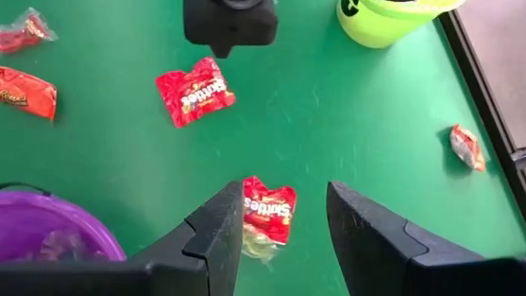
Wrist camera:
(1) Hey, quick one: is the red packet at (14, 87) or the red candy pack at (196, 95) farther from the gripper's fingertips?
Solution: red packet
(2) which way should the gripper go, right or left, to line up with the round purple plastic basket at (10, 217)?
Solution: left
(3) Down or up: in the picture, where is the red candy pack compared with the round purple plastic basket at (10, 217)?
Solution: up
(4) Camera-relative depth: does the red candy pack move closer or farther to get to the round purple plastic basket at (10, 217)?
Solution: closer
